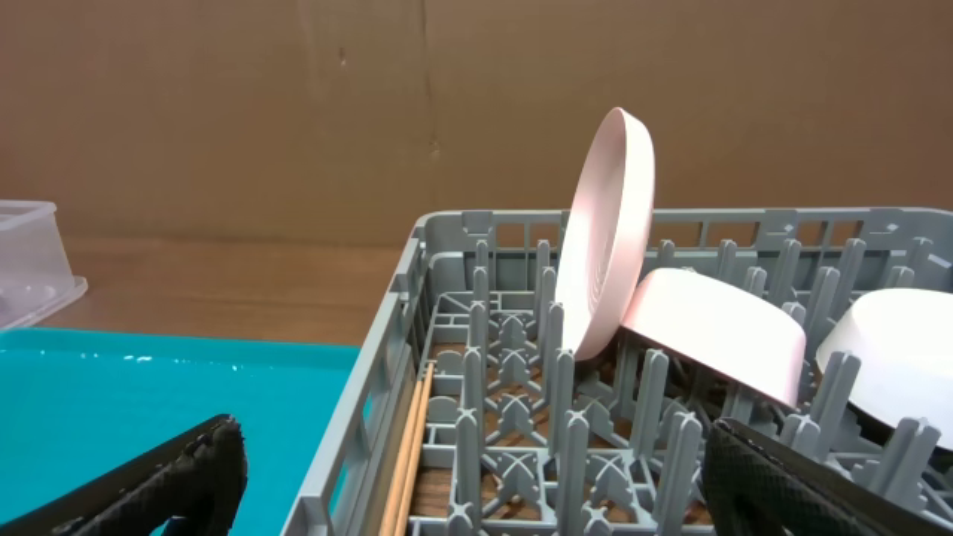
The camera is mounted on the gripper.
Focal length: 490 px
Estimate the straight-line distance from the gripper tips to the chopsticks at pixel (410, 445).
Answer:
22.3 cm
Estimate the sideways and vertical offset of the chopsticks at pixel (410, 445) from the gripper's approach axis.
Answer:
left: 4.0 cm, down: 15.6 cm
